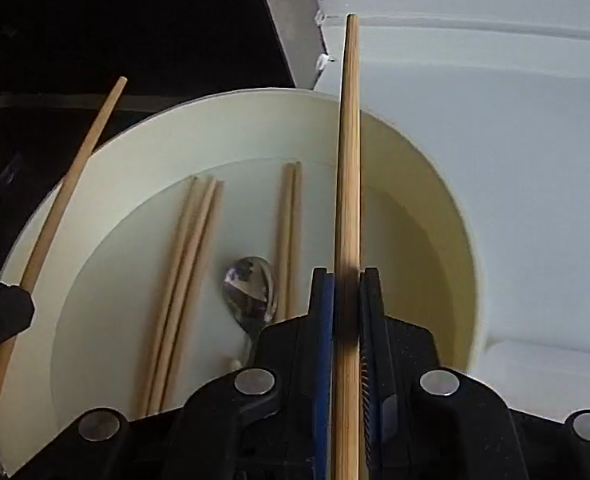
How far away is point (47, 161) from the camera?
1.601ft

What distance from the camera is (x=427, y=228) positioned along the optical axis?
0.905 feet

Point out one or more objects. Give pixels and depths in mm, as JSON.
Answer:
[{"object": "bowl", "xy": [460, 236], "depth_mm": 224}]

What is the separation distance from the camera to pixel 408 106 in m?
0.378

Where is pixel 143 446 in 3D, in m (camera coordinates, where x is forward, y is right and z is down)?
(0.075, -0.026, 0.035)

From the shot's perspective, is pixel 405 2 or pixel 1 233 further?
pixel 405 2

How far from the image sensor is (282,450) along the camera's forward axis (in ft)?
0.236

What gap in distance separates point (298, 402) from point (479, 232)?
0.248 metres

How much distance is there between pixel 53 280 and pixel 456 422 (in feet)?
1.045

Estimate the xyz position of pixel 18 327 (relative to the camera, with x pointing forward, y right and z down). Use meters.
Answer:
(0.174, -0.112, 0.038)

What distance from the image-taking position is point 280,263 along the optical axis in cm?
29.3

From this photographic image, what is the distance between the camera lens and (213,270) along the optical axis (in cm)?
31.0

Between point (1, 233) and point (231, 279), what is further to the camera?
point (1, 233)

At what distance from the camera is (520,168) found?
0.315m

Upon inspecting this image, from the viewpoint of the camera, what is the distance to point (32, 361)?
0.287 metres

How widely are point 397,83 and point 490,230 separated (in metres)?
0.168

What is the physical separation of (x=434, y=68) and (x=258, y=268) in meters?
0.246

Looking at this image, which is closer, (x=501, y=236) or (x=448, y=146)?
(x=501, y=236)
